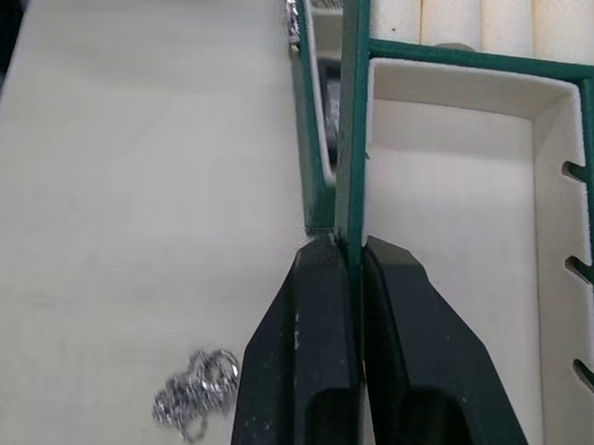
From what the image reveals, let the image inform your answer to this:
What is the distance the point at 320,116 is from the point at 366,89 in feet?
0.40

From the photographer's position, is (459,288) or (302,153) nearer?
(459,288)

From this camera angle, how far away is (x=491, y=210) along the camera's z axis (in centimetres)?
12.0

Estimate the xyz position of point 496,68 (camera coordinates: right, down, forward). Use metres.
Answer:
(0.050, -0.039, 0.107)

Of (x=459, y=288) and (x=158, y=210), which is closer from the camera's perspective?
(x=459, y=288)

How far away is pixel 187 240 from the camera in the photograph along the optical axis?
0.813ft

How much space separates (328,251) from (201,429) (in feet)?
0.54

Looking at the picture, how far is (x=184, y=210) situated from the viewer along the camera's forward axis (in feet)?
0.84

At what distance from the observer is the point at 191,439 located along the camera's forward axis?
8.27 inches

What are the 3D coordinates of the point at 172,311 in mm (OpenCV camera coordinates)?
(-64, 46, 232)

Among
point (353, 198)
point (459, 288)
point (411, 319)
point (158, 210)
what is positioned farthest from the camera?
point (158, 210)

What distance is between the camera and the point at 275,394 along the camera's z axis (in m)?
0.06

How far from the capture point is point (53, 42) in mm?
297

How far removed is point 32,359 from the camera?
0.22m

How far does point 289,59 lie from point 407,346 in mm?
272

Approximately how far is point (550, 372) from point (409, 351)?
0.238ft

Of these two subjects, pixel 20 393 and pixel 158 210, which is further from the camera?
pixel 158 210

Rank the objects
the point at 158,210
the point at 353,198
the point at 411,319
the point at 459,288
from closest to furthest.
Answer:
the point at 411,319 < the point at 353,198 < the point at 459,288 < the point at 158,210

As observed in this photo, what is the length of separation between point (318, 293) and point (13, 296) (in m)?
0.22

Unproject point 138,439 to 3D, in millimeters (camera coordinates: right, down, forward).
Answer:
(-73, 101, 209)

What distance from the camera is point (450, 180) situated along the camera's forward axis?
0.12 metres

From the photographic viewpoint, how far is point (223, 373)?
22.2cm

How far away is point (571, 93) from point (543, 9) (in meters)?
0.03
